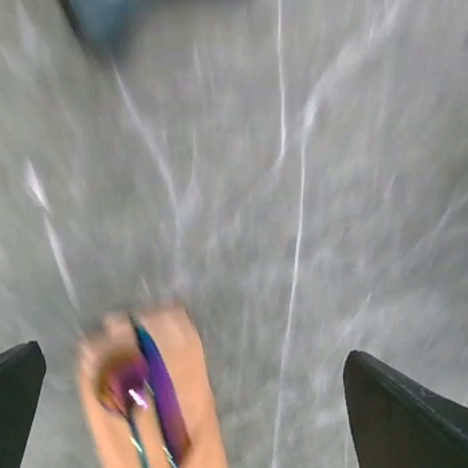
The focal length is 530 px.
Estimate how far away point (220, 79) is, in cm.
40.1
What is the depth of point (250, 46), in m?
0.409
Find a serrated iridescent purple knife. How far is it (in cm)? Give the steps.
Position in the image: (174, 432)
Edge pixels: (147, 332), (182, 461)
Size in pixels = sqrt((182 - 147)**2 + (461 - 332)**2) = 134 px
True size ~ 10.0 cm
Distance from the camera = focal length * true size / size in pixels = 530 * 10.0 / 134 = 39.6 cm
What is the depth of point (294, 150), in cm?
43.1
